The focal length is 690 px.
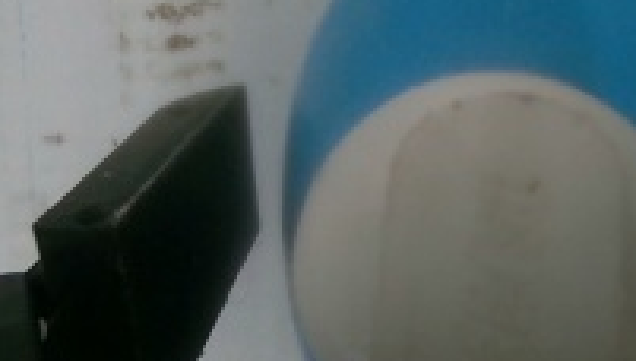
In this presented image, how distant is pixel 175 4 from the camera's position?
0.252 m

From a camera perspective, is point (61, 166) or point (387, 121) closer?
point (387, 121)

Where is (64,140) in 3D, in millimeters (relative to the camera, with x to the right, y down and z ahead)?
(-92, -16, 273)

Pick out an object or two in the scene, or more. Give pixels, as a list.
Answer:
- white cap (495,273)

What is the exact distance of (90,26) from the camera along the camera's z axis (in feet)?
0.859

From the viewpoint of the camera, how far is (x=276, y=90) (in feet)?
0.820

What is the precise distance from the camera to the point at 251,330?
10.67 inches

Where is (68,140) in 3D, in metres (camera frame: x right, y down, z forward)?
(-0.091, -0.016, 0.273)

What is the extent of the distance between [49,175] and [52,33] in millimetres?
53

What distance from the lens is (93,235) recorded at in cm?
7.3

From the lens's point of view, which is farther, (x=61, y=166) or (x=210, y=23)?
(x=61, y=166)

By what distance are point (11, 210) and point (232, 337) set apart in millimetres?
97

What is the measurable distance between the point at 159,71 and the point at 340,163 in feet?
0.706

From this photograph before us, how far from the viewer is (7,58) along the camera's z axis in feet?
0.893

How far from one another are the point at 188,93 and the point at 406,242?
0.217 m

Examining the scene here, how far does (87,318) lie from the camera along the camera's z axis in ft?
0.254

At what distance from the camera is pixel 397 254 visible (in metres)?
0.051

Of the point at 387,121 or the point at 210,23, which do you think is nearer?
the point at 387,121
